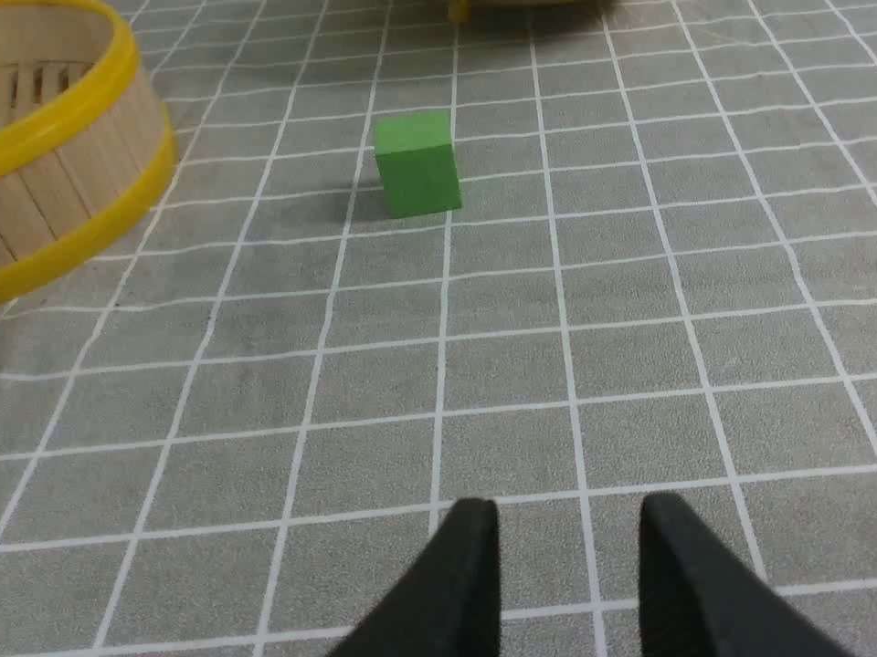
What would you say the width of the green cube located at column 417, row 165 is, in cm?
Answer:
Around 3.7 centimetres
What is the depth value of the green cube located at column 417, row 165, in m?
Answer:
Around 0.393 metres
